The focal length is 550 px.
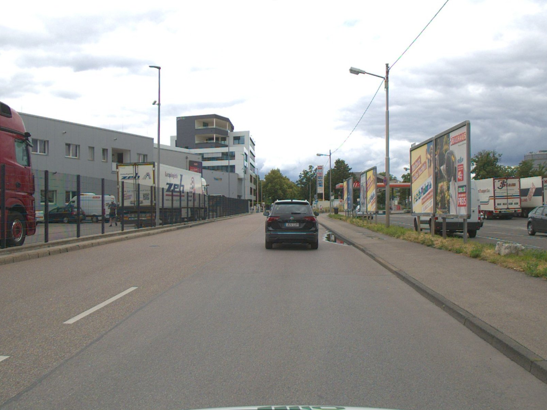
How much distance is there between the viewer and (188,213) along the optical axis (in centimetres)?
3920

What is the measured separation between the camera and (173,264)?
13.8 meters

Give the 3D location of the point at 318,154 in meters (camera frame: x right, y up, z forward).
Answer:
(5.89, 6.19, 71.51)

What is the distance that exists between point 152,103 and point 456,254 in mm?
22830

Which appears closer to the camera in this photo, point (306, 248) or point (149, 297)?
point (149, 297)

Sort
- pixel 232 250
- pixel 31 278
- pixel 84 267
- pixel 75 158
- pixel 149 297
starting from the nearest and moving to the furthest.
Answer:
pixel 149 297 → pixel 31 278 → pixel 84 267 → pixel 232 250 → pixel 75 158

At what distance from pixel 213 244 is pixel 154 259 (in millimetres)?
6237

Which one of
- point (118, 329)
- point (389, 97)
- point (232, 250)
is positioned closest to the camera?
point (118, 329)

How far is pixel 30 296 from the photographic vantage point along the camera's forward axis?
29.5 ft

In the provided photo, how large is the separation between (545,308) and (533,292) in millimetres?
1226

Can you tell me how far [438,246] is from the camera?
17213 mm

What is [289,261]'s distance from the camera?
47.6 feet

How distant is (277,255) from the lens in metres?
16.4

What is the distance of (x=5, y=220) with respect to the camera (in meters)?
14.3

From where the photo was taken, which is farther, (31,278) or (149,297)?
(31,278)

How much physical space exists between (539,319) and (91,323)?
18.3 ft

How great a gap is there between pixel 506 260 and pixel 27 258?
11.7 meters

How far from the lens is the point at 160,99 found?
32913mm

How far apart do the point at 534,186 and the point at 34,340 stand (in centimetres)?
5671

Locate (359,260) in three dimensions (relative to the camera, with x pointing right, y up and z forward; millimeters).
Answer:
(2340, -1426, 15005)

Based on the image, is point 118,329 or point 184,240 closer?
point 118,329

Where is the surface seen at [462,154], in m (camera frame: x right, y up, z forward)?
(5.76, 1.48, 16.84)

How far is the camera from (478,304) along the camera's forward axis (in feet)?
25.9
